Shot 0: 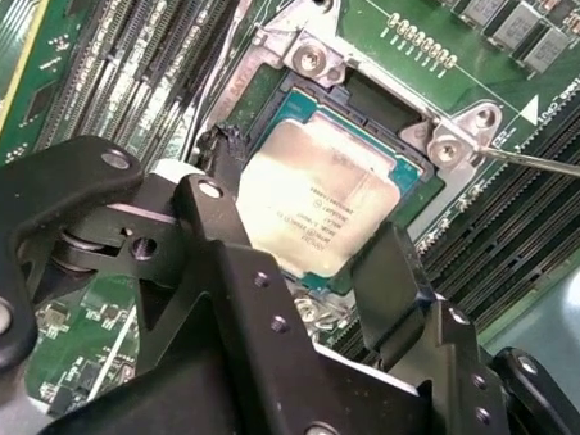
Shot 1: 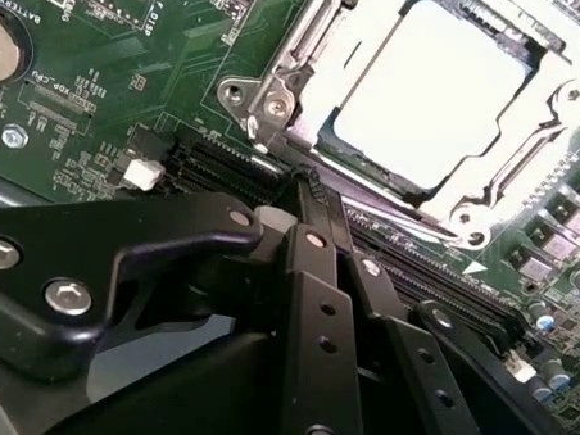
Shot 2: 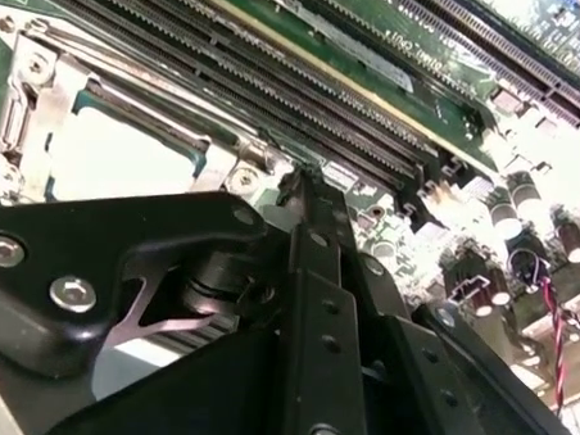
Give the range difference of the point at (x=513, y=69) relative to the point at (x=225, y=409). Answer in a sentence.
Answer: The point at (x=513, y=69) sits 5.8 centimeters further back.
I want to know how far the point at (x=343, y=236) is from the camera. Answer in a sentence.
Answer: It's about 13.4 centimeters away.
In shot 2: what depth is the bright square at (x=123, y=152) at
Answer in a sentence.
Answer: I'd say 15.8 centimeters.
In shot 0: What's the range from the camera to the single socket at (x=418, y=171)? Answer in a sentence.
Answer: It's 15.1 centimeters away.
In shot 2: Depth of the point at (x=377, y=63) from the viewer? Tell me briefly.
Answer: 12.4 centimeters.
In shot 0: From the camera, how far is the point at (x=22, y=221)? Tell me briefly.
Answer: Somewhere near 7.6 centimeters.
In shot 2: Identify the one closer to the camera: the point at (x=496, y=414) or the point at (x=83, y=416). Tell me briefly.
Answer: The point at (x=83, y=416), I think.
